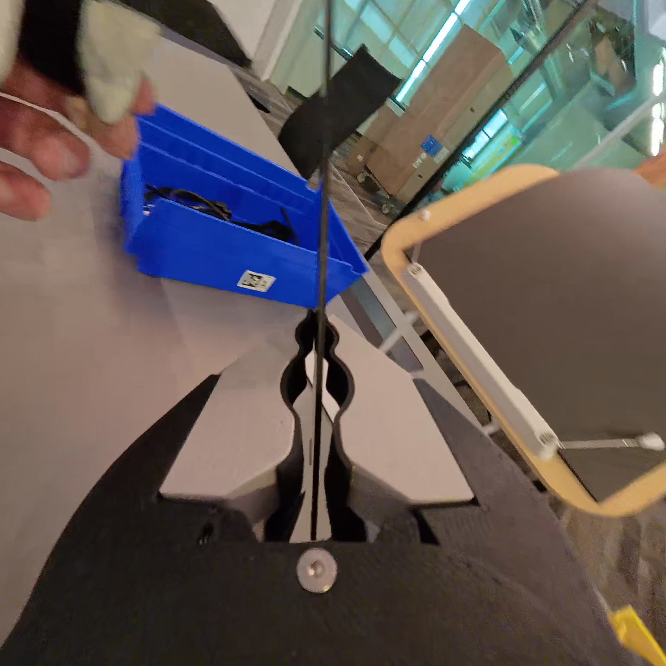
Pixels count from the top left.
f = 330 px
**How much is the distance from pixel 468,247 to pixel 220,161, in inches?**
Around 14.3 in

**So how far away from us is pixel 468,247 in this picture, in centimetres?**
Around 36.3 cm

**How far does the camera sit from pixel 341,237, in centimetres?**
Around 51.7 cm

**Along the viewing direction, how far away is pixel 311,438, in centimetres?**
Around 35.1 cm

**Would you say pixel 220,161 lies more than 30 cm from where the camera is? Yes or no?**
Yes

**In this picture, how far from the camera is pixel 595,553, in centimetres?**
Around 198.9 cm

